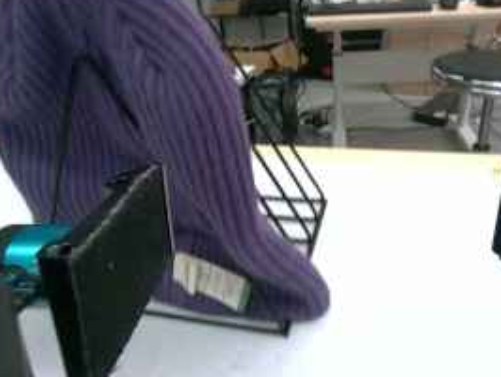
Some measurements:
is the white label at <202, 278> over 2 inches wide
No
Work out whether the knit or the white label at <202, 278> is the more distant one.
The white label
